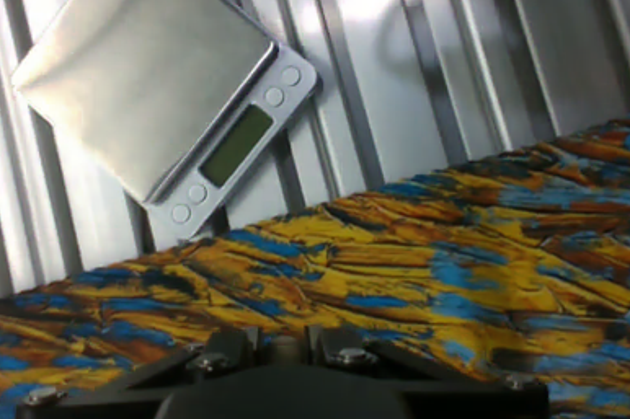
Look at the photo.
How wide does the silver pocket scale measure, in centimeters? Digits only.
12.3
Along the viewing direction, how far away is the silver pocket scale, in centimeters? Digits only.
35.4
